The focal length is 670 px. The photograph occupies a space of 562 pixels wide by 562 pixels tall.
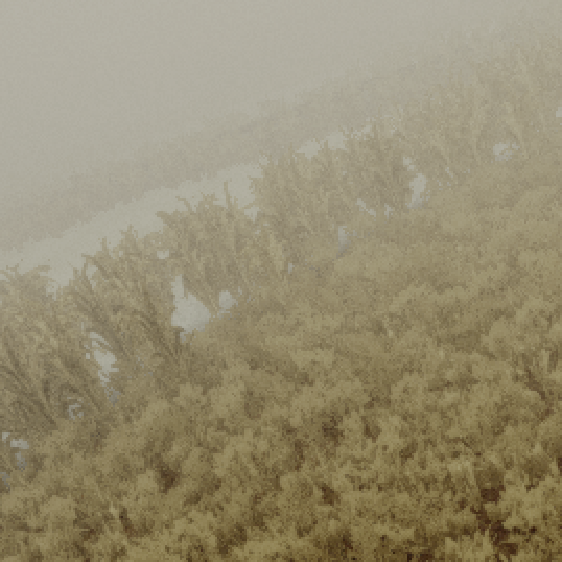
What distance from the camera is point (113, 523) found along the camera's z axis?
22.8 ft

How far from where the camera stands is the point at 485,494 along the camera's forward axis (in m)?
5.45

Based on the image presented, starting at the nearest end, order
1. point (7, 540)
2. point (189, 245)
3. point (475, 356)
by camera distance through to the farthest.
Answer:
1. point (475, 356)
2. point (7, 540)
3. point (189, 245)

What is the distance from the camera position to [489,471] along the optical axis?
543 centimetres

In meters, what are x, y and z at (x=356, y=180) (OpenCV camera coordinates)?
(1.72, -2.13, 15.01)

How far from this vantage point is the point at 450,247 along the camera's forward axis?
9172 millimetres

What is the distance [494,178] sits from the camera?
12.3m

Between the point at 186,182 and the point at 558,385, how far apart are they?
87.4ft

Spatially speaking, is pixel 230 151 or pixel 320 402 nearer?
pixel 320 402

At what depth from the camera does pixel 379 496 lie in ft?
18.0

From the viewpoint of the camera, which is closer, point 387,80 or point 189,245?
point 189,245

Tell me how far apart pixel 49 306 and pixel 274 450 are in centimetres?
880

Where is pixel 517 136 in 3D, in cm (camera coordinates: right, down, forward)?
(434, -258, 1223)

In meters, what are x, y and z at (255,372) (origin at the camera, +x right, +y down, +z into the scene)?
(-0.30, 1.24, 8.75)

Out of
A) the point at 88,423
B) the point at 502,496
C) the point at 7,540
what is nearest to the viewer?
the point at 502,496

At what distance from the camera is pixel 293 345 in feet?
30.7

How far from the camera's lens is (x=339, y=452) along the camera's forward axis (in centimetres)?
663

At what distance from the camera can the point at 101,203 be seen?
32.3 meters

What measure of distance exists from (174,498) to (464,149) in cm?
944

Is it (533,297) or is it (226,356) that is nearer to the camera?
(533,297)
